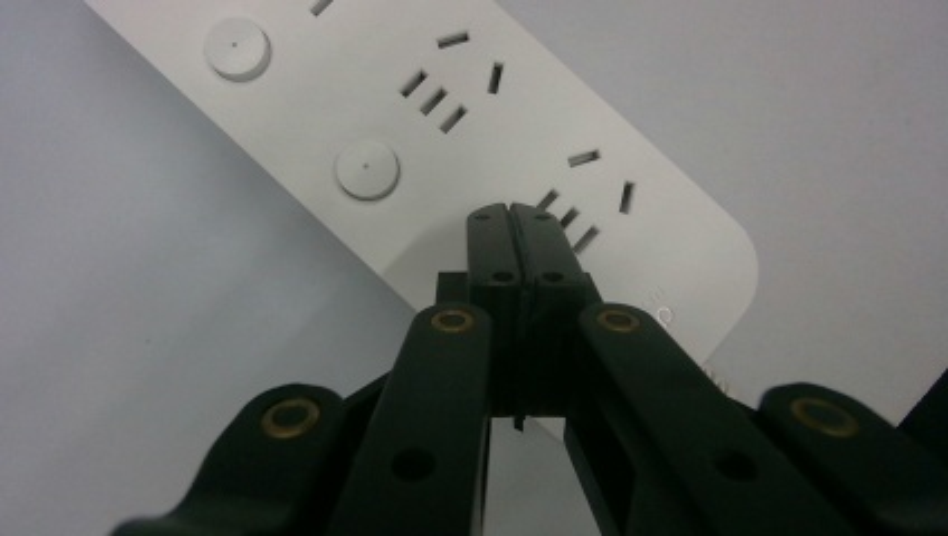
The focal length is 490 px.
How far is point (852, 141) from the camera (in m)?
0.150
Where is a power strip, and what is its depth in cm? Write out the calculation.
Position in the image: (412, 117)
Edges: (342, 239), (528, 34)
Size in pixels = √((528 − 342)² + (239 − 34)²) = 277 px
Physical size ≈ 6.7 cm
Depth = focal length × physical size / size in pixels = 490 × 6.7 / 277 = 11.9 cm
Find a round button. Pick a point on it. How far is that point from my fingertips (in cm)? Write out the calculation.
Where the fingertips would meet: pixel (495, 247), depth ≈ 10.8 cm
Round button: pixel (238, 43), depth ≈ 11.2 cm
Forward = object depth − fingertip depth = 11.2 − 10.8 = 0.4 cm
Right of the fingertips ≈ -6.0 cm
Down from the fingertips ≈ -4.8 cm
Total distance = √(forward² + right² + down²) = √(0.4² + (-6.0)² + (-4.8)²) = 7.7 cm
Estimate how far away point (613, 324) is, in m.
0.076
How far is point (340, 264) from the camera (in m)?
0.143
